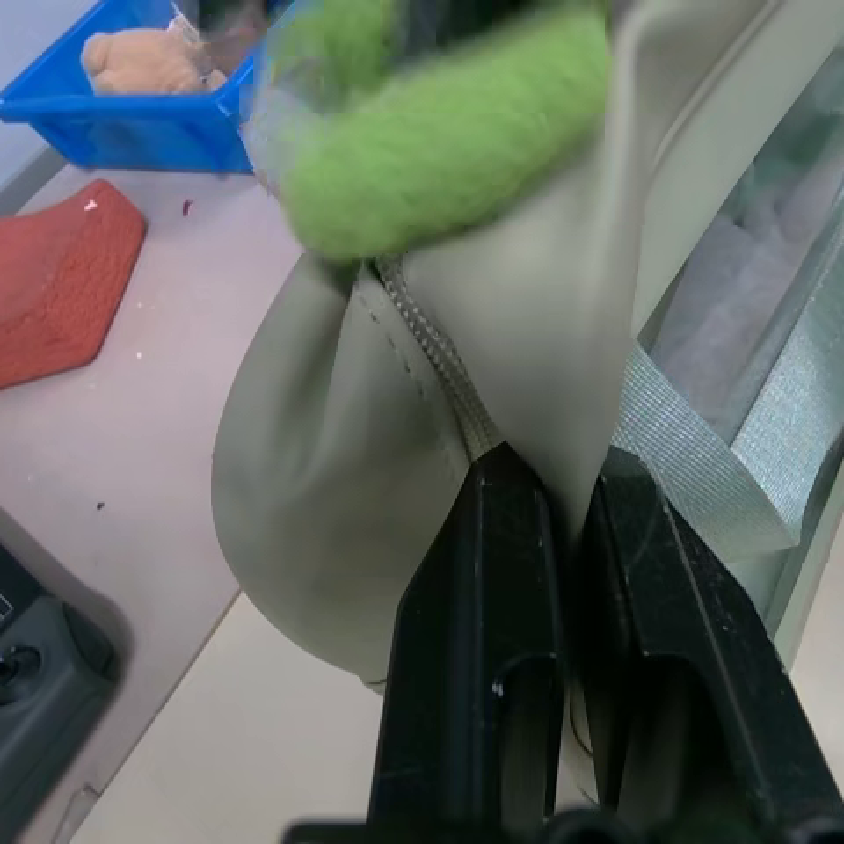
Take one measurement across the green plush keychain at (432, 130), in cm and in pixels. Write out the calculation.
True size ~ 3.7 cm
Opposite edges: (273, 130), (595, 130)
Apparent size = 595 - 273 = 322 px
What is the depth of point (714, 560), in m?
0.068
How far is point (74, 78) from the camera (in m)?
0.524
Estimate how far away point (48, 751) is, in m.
0.239
